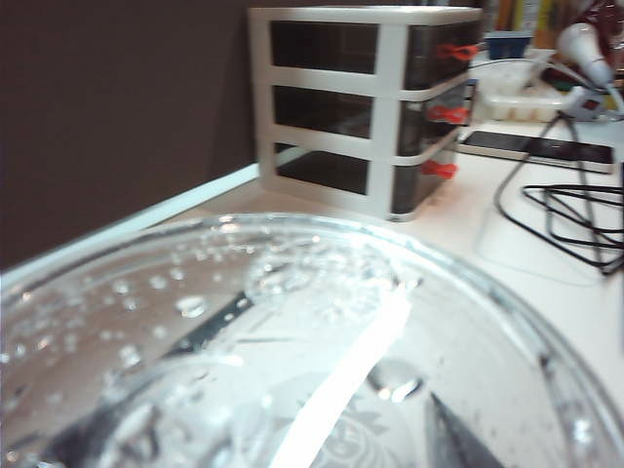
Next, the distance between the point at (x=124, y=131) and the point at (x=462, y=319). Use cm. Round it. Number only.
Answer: 25
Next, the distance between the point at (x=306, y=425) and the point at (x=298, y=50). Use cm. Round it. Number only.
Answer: 29
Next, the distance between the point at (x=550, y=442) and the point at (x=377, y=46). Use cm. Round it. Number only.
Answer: 27
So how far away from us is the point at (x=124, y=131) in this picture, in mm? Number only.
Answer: 308
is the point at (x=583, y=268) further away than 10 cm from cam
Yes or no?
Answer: Yes.
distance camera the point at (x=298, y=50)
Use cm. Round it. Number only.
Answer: 36
